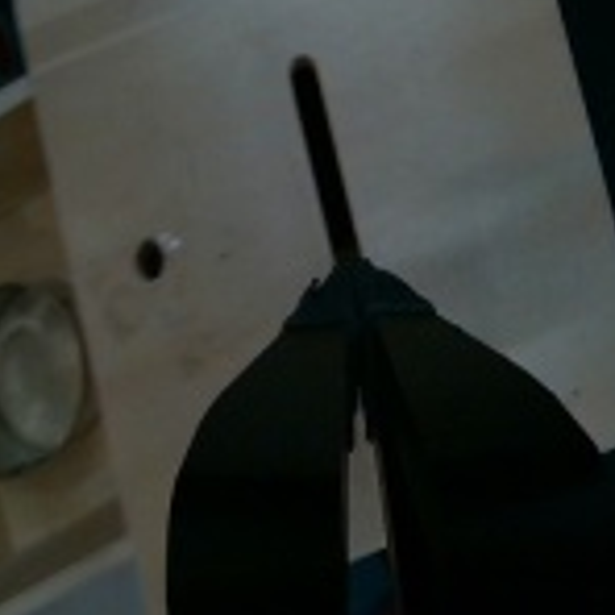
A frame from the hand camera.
(1) Camera-to-pixel (x=272, y=101) range?
[A] 8.3 cm
[B] 17.3 cm
[C] 36.2 cm
[D] 4.0 cm
Solution: [B]
(2) What's the distance from my viewpoint to pixel (x=297, y=563)?
[A] 1.7 cm
[B] 7.3 cm
[C] 14.9 cm
[D] 3.5 cm
Solution: [B]
(3) Give the depth of pixel (x=317, y=384) relative to the camera.
[A] 20.7 cm
[B] 45.6 cm
[C] 9.4 cm
Solution: [C]
(4) How much distance lies between pixel (x=272, y=101) and pixel (x=297, y=563), point to point?
[A] 11.8 cm
[B] 2.6 cm
[C] 5.5 cm
[D] 1.2 cm
Solution: [A]
(5) Using depth, how far is pixel (x=317, y=384) from pixel (x=504, y=421)?
[A] 4.7 cm
[B] 0.8 cm
[C] 2.6 cm
[D] 1.5 cm
Solution: [C]
(6) Estimate the camera's range to pixel (x=504, y=421).
[A] 8.2 cm
[B] 4.9 cm
Solution: [A]
(7) Which is more close to camera, pixel (x=284, y=135) or pixel (x=234, y=542)?
[A] pixel (x=284, y=135)
[B] pixel (x=234, y=542)
Solution: [B]
(8) For this image, determine the depth of pixel (x=384, y=322).
[A] 5.6 cm
[B] 22.5 cm
[C] 11.2 cm
[D] 45.0 cm
Solution: [C]
